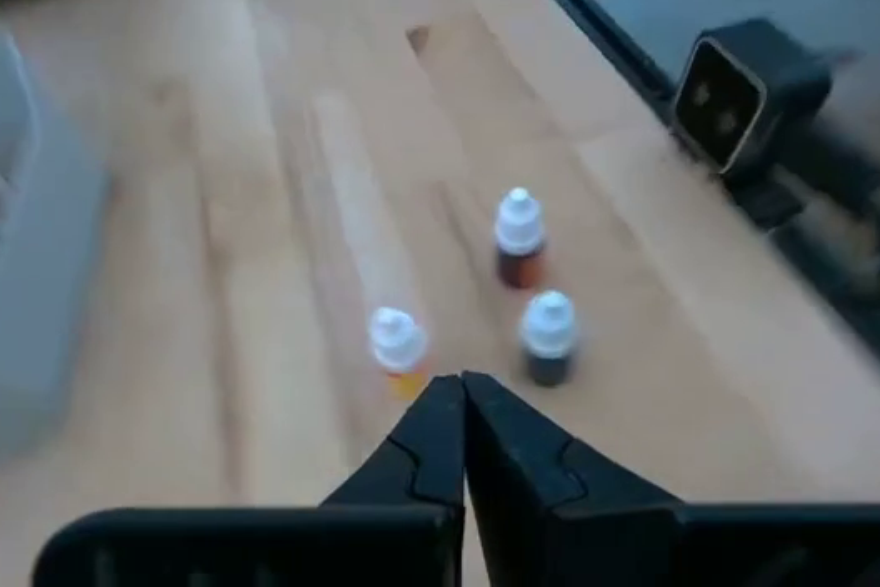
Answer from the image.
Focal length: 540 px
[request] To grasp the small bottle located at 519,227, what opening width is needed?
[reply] About 0.7 inches
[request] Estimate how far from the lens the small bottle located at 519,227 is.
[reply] About 7.8 inches
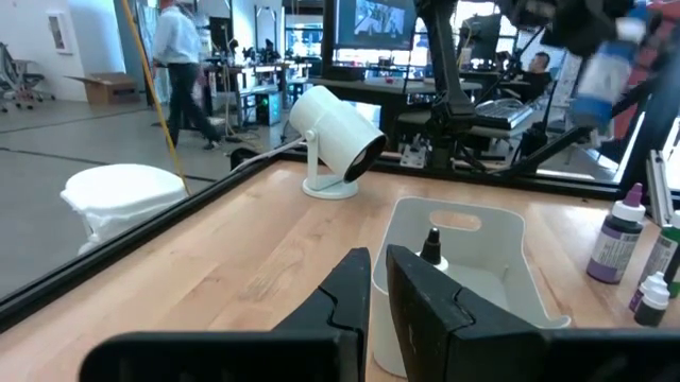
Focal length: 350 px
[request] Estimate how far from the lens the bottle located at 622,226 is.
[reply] About 15.1 inches
